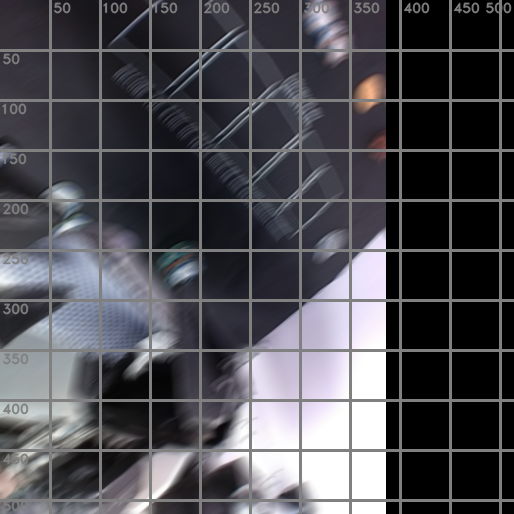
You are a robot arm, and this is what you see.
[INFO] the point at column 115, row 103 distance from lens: 217 mm
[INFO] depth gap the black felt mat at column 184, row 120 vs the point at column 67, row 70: 71 mm
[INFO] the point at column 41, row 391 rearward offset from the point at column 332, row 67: 216 mm
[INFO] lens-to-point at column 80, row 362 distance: 152 mm
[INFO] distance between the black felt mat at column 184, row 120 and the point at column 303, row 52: 164 mm
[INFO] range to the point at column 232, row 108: 259 mm
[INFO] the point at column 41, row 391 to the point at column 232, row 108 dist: 615 mm
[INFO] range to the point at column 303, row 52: 235 mm
